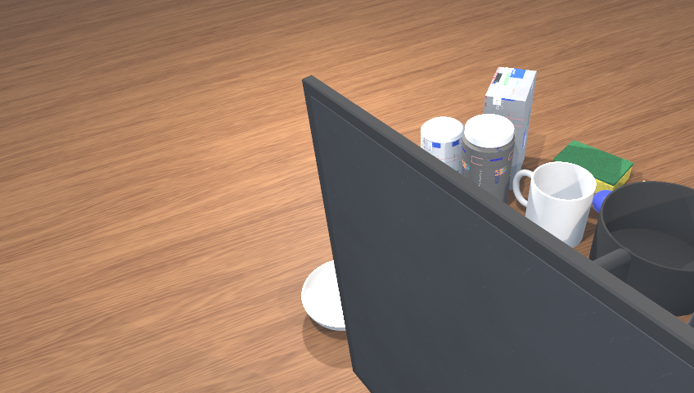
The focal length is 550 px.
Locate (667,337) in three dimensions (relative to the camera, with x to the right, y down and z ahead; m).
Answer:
(0.114, 0.050, 0.193)

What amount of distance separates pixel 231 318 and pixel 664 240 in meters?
0.657

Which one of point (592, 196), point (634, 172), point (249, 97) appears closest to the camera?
point (592, 196)

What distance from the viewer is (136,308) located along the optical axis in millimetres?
829

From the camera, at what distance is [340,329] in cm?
72.7

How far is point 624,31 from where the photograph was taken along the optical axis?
1320 mm

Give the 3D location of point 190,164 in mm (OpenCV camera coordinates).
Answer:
(-314, -63, 1091)

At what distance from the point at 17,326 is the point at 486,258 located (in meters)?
0.814

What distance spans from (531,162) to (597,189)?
12.8cm

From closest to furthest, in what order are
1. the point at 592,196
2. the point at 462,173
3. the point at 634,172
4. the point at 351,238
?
the point at 351,238, the point at 592,196, the point at 462,173, the point at 634,172

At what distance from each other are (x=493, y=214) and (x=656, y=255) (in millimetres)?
679

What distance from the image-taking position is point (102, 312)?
2.723ft

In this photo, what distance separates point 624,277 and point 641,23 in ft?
2.931

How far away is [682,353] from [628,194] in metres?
0.676

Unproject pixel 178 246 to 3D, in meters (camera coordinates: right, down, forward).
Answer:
(-0.284, 0.084, 0.921)

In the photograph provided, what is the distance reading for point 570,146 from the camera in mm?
957

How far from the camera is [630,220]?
0.833 meters

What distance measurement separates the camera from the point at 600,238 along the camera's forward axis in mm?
747

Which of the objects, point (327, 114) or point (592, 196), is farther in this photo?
point (592, 196)

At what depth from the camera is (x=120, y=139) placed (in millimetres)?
1187

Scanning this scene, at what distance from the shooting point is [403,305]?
15.09 inches

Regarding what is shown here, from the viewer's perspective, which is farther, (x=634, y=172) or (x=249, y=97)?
(x=249, y=97)
